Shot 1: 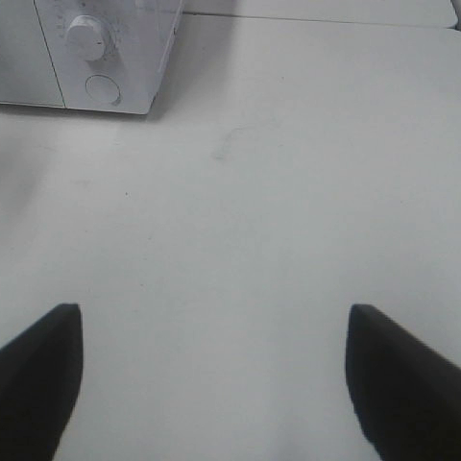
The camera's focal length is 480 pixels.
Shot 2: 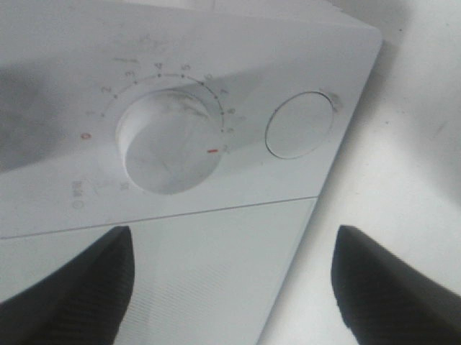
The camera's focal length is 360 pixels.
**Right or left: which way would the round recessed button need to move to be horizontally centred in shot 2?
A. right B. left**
B

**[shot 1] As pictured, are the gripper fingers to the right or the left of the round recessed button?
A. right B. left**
A

